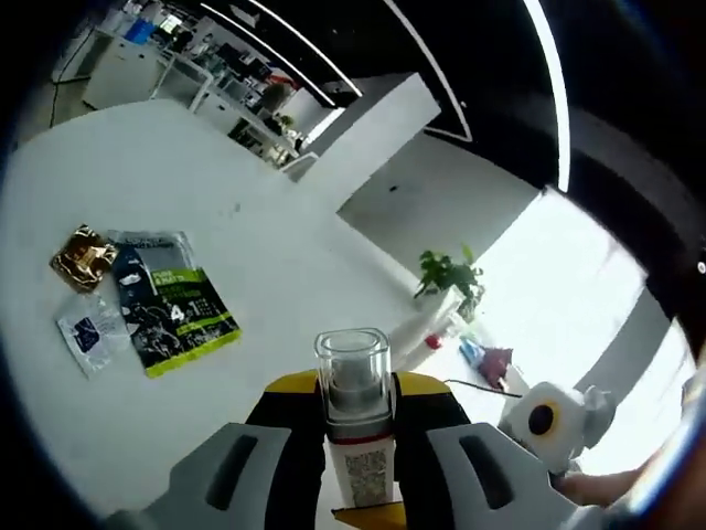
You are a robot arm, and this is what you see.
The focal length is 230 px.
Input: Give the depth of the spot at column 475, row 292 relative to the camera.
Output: 3.2 feet
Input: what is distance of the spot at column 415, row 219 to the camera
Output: 9.9 feet
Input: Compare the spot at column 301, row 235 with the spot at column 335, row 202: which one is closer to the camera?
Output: The spot at column 301, row 235
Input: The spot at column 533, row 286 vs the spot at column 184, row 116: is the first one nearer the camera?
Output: No
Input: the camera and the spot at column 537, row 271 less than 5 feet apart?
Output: No
